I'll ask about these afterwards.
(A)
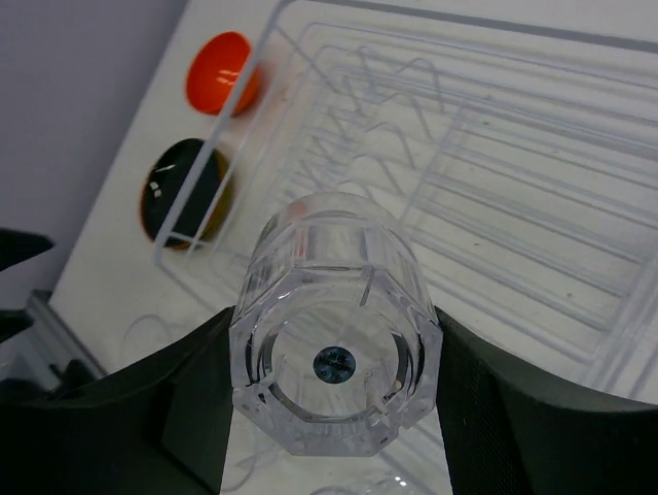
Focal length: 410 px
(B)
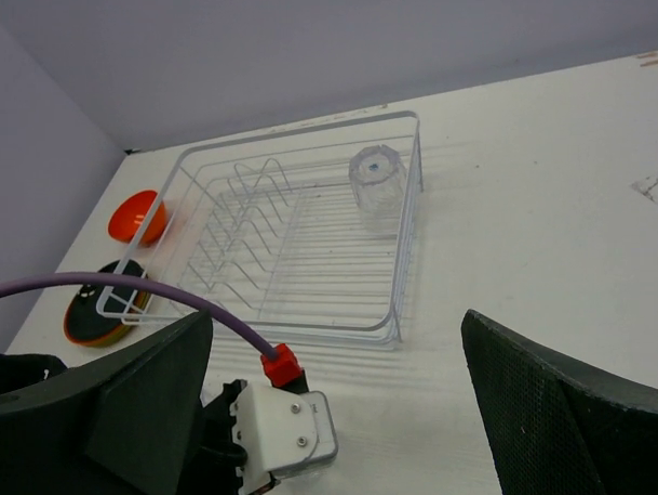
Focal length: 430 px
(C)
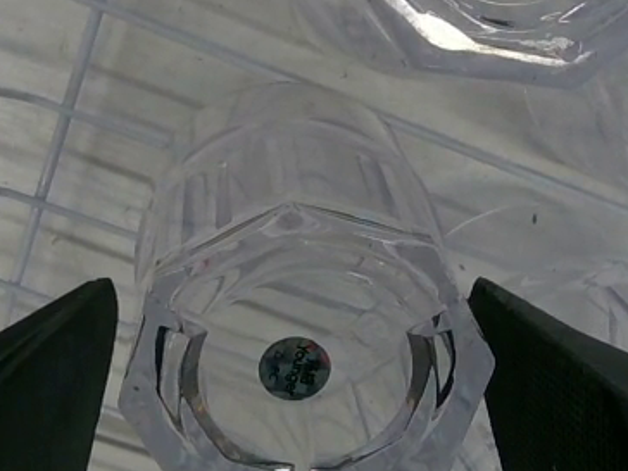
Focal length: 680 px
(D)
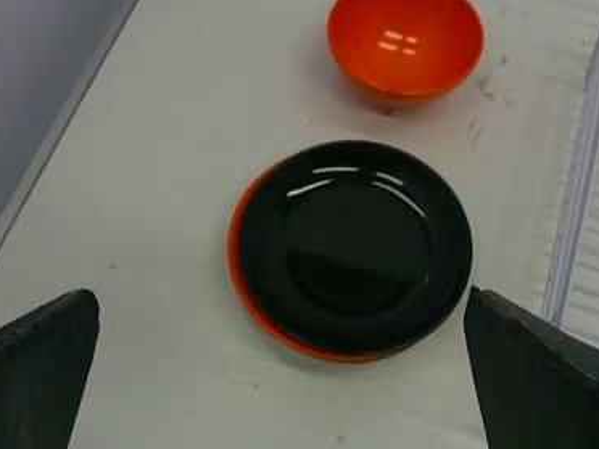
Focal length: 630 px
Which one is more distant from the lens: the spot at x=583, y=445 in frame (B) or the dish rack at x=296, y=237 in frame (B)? Probably the dish rack at x=296, y=237 in frame (B).
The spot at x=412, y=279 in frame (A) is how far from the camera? The spot at x=412, y=279 in frame (A) sits about 5.1 inches away.
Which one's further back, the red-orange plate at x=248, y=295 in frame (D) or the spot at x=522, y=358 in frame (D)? The red-orange plate at x=248, y=295 in frame (D) is the farther one.
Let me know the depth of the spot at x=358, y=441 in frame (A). 4.9 inches, roughly.
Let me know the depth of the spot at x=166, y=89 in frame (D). It's about 19.7 inches away.
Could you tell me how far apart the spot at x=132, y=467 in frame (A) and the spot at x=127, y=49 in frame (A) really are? Roughly 31.1 inches.
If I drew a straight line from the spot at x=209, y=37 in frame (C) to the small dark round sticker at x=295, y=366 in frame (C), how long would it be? Somewhere around 4.8 inches.
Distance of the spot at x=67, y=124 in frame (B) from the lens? About 37.5 inches from the camera.
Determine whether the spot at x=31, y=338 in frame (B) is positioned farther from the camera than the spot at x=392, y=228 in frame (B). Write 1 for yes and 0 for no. 1
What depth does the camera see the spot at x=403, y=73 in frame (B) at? Estimated at 29.6 inches.
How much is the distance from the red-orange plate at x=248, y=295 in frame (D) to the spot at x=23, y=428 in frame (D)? roughly 11.0 inches
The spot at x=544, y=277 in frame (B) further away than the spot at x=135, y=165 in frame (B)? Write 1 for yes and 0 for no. 0
